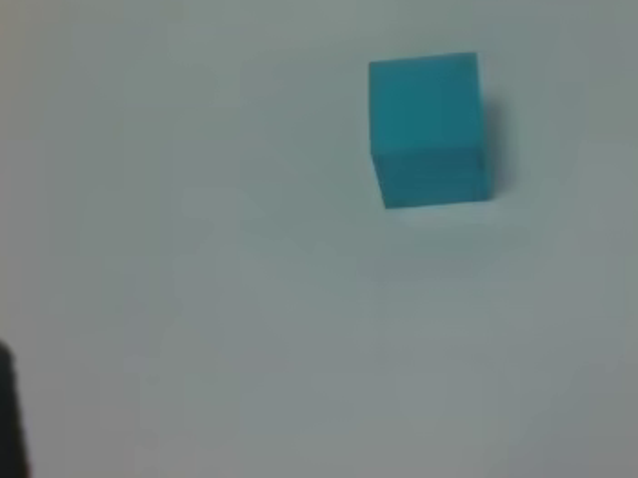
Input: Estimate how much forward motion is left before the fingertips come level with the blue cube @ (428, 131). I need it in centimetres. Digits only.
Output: 24.9
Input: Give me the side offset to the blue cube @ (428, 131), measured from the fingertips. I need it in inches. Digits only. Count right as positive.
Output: +0.9
